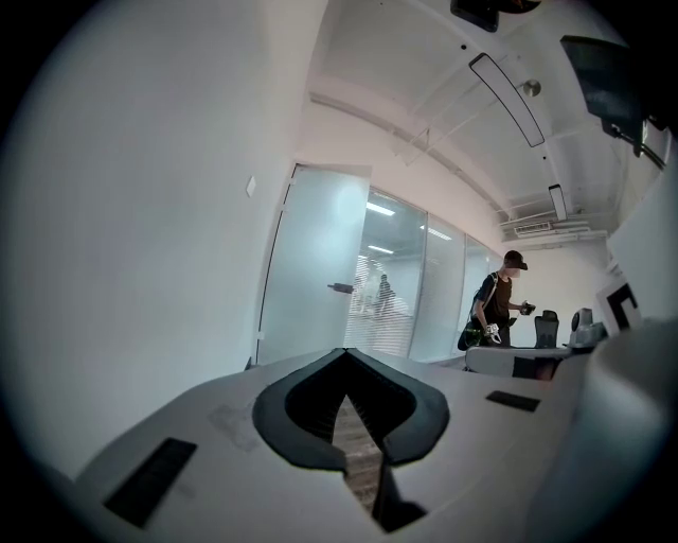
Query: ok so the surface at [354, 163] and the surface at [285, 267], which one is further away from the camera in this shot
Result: It would be the surface at [354, 163].
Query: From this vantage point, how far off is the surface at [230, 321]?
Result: The surface at [230, 321] sits about 0.8 meters away.
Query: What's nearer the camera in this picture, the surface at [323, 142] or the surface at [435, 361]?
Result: The surface at [323, 142] is the nearer one.
